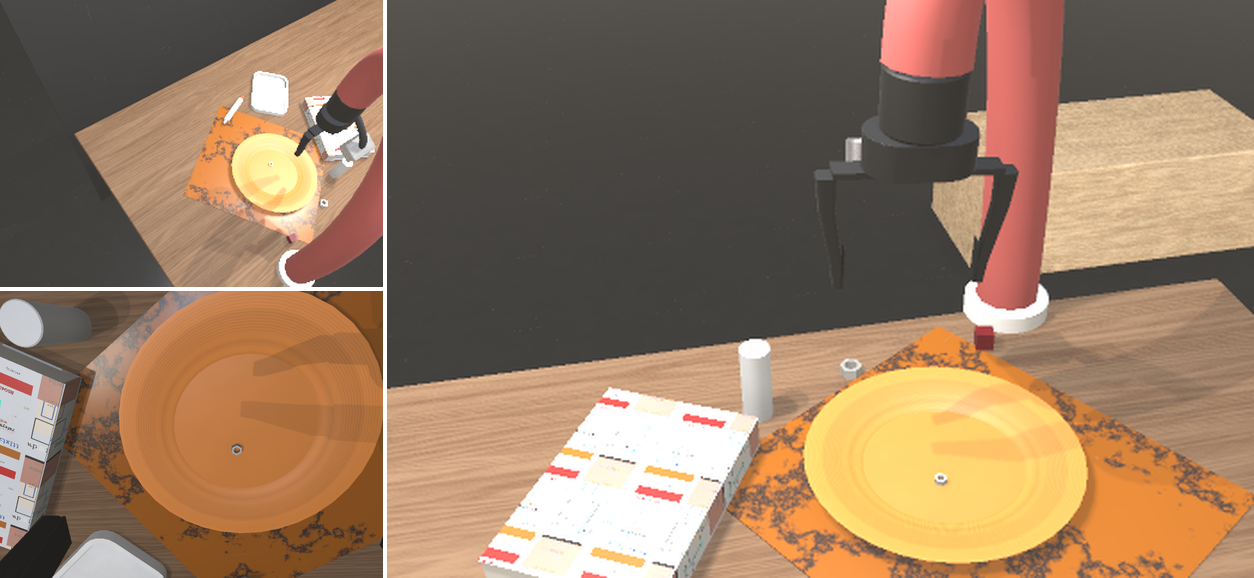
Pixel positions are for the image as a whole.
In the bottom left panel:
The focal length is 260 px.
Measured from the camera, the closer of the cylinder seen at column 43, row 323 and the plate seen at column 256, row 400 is the cylinder.
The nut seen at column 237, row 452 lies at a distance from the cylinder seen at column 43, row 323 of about 19.4 cm.
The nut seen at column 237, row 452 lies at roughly 26.6 cm from the camera.
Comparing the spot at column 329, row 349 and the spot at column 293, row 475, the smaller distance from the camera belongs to the spot at column 329, row 349.
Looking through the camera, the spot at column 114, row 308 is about 22.9 cm away.
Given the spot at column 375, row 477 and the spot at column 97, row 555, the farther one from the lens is the spot at column 97, row 555.
